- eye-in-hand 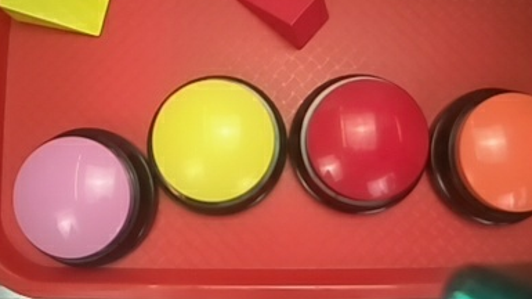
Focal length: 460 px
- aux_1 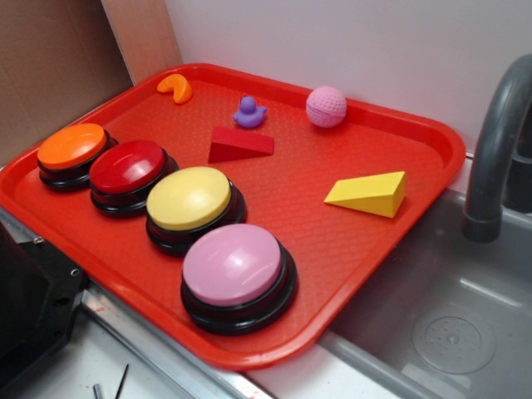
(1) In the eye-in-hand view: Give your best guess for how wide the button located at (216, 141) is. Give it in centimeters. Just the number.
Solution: 7.6
